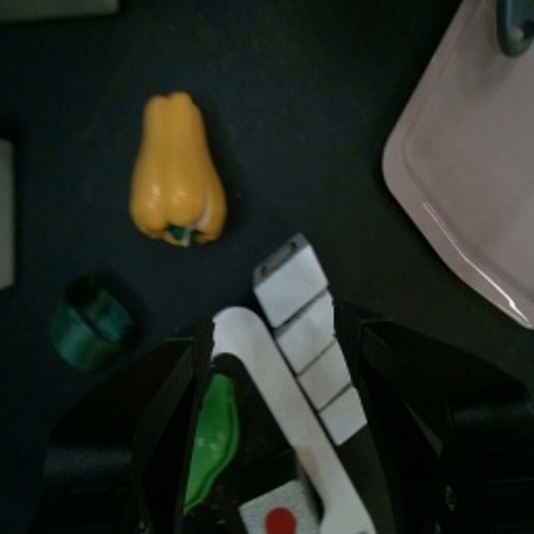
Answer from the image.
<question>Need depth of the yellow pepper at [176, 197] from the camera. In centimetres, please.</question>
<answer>16.4 cm</answer>
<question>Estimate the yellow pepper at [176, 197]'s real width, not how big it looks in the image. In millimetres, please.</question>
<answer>41 mm</answer>
